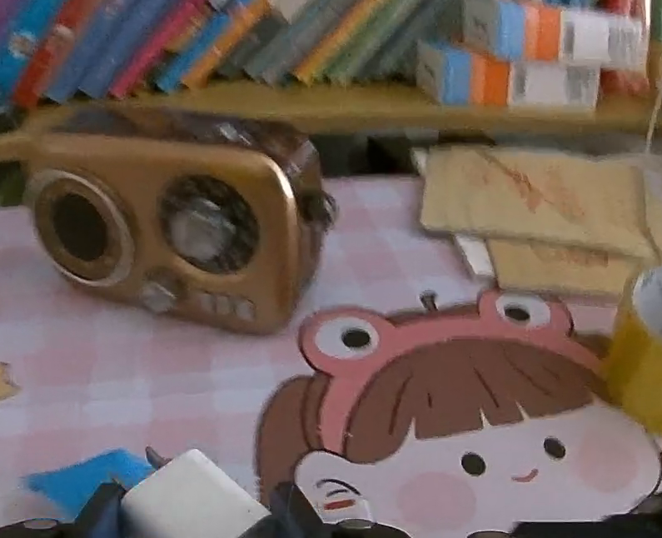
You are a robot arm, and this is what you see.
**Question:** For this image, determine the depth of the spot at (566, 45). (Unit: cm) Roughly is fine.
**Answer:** 43

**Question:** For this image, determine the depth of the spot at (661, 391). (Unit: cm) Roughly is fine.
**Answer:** 23

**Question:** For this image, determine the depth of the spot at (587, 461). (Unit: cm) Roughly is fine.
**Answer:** 22

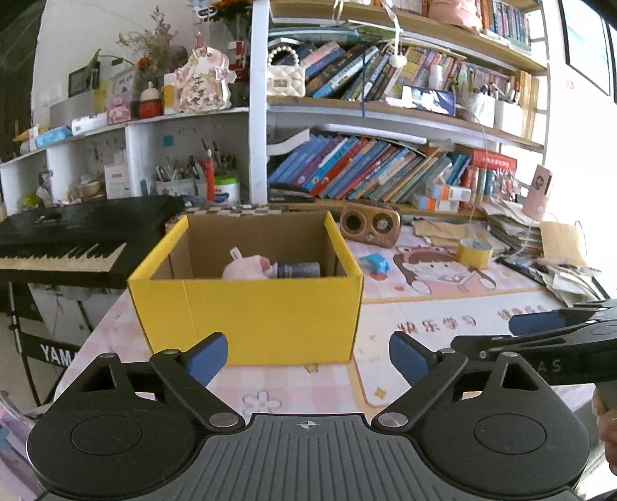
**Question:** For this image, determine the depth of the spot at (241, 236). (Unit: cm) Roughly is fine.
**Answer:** 46

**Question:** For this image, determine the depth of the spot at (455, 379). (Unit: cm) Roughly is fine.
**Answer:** 7

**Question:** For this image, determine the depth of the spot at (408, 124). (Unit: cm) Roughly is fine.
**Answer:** 82

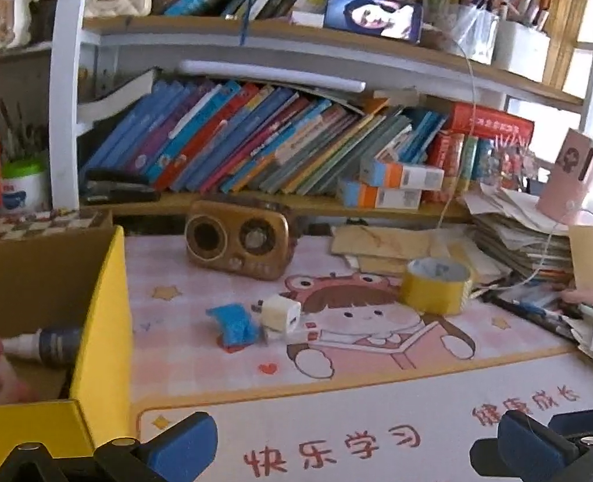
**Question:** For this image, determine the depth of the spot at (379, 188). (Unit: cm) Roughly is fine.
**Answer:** 73

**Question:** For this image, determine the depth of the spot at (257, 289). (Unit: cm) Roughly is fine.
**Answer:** 51

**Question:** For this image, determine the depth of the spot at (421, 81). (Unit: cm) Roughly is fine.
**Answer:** 84

